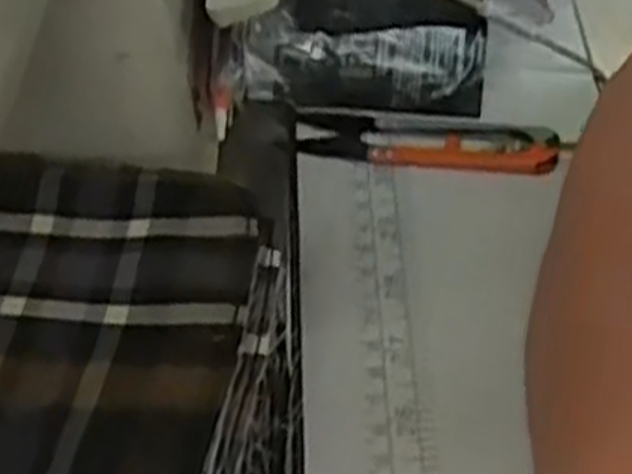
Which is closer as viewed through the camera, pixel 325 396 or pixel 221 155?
pixel 325 396

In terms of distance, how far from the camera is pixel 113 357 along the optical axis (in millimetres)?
277

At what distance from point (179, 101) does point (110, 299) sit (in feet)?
0.28

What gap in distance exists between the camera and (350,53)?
0.38 meters

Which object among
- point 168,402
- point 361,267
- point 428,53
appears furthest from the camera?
point 428,53

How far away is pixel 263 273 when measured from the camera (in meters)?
0.28

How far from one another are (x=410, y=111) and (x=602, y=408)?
0.525 feet

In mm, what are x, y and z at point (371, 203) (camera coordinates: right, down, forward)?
(19, -12, 361)

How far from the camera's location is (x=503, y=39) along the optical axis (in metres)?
0.37

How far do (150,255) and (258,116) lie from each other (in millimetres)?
110

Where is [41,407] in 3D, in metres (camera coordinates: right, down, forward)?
(-0.070, 0.043, 0.272)

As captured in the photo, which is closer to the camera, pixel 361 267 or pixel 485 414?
pixel 485 414

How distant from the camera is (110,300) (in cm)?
28.7

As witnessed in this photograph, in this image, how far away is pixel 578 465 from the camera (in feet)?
0.83

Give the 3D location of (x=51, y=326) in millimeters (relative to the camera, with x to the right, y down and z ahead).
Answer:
(-70, 24, 285)

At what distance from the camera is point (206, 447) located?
0.26 m

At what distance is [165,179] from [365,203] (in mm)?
84

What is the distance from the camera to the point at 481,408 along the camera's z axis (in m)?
0.31

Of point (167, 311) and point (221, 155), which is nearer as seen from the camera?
point (167, 311)

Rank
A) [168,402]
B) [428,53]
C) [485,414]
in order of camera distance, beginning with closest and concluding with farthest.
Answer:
[168,402] < [485,414] < [428,53]

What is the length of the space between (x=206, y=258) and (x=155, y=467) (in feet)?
0.20

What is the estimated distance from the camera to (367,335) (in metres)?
0.33
